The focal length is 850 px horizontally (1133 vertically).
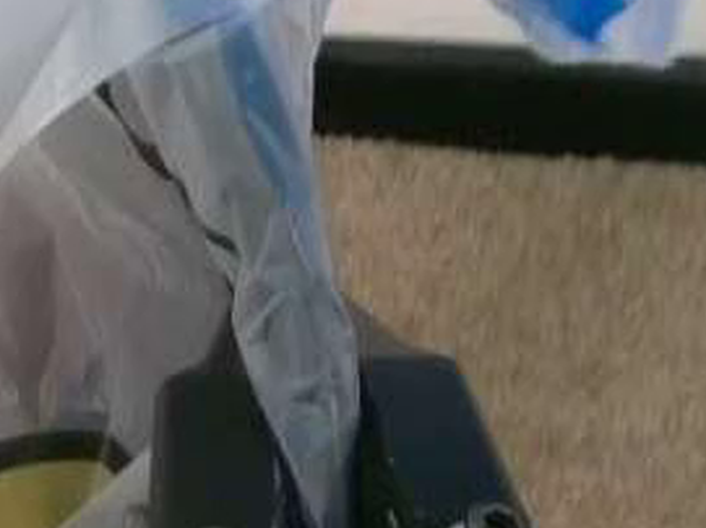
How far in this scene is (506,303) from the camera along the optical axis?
1.413ft

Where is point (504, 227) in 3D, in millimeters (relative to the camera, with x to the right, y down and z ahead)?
(72, -13, 446)

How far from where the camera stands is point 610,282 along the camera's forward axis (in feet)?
1.414

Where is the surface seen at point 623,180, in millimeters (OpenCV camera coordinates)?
(129, -30, 449)

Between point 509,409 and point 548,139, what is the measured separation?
0.353 feet

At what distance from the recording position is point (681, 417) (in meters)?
0.403

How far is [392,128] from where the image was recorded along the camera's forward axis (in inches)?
18.15

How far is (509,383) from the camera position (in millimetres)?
415

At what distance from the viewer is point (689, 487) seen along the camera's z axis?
15.33 inches

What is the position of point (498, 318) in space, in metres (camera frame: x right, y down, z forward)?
(0.067, 0.020, 0.428)

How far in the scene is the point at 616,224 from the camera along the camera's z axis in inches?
17.38

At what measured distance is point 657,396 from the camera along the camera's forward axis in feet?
1.338

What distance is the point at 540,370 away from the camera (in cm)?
41.6
